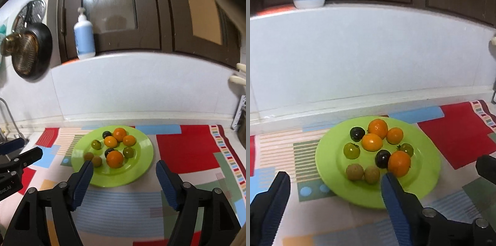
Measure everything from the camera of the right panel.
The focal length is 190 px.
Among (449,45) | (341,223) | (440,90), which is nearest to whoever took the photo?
(341,223)

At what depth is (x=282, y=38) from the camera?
10.84 inches

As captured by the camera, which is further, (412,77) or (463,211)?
(412,77)

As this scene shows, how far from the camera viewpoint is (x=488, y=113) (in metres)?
0.52

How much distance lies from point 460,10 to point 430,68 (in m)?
0.23

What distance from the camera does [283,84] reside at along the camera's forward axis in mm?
323

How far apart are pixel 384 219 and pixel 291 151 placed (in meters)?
0.21

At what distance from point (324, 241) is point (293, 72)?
286 mm

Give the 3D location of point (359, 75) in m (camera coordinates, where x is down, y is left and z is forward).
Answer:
(-0.095, 0.025, 0.377)

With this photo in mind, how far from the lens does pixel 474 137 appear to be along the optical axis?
16.38 inches

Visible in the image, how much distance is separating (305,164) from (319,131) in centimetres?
8.3

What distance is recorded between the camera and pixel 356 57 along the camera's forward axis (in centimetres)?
35.2

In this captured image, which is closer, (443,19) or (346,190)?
(346,190)

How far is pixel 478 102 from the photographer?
53.1 cm

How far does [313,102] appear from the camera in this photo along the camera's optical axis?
1.212 ft

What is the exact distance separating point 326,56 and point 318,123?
138 millimetres

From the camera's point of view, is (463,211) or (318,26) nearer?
(463,211)

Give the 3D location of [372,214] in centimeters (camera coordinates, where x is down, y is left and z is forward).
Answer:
(12.8, -0.4, 24.9)

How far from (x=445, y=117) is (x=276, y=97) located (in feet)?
1.30

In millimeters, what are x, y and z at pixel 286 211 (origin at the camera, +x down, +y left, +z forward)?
(129, 119, 231)

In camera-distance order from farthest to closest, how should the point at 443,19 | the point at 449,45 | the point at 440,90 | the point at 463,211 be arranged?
the point at 440,90
the point at 449,45
the point at 443,19
the point at 463,211

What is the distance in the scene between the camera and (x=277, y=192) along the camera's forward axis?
0.08 meters

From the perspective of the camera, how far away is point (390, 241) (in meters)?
0.22
